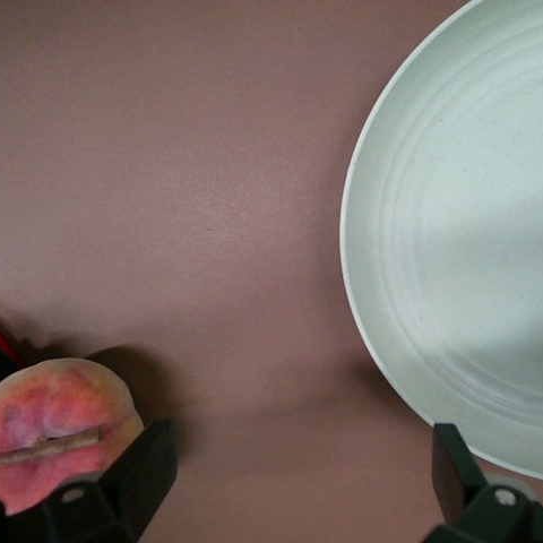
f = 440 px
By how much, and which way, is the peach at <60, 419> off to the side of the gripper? Left by 119 millimetres
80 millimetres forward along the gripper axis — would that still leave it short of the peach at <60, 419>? Nope
